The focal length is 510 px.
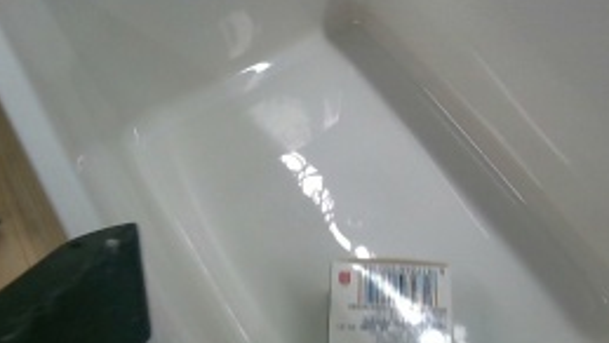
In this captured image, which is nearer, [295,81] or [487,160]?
[487,160]

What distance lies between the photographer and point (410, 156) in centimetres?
26.6

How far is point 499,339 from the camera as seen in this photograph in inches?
8.71

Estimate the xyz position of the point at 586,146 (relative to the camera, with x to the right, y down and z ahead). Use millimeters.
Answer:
(124, -11, 215)

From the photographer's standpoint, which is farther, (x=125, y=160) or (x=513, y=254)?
(x=125, y=160)

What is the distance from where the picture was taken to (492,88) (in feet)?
0.820

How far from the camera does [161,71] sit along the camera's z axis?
26.5 cm

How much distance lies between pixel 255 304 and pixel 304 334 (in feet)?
0.088

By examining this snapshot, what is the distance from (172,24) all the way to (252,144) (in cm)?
6.9

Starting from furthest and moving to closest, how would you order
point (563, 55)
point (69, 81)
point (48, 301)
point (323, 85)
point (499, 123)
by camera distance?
point (323, 85) → point (499, 123) → point (69, 81) → point (563, 55) → point (48, 301)

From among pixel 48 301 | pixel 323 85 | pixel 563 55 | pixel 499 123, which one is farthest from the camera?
pixel 323 85

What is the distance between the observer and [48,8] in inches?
8.35

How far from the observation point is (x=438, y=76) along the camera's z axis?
28.0cm

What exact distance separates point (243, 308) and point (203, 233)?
0.140 ft

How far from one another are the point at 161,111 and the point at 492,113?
0.173m

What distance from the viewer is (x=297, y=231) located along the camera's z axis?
0.250 metres

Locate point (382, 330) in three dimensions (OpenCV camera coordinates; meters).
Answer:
(0.027, 0.056, 0.175)

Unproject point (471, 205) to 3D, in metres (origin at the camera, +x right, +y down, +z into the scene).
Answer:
(0.084, 0.017, 0.252)

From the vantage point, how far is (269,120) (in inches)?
11.03

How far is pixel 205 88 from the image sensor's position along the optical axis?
0.286 metres

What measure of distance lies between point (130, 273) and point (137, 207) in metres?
0.177

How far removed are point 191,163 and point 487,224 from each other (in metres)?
0.154

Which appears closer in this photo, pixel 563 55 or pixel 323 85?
pixel 563 55
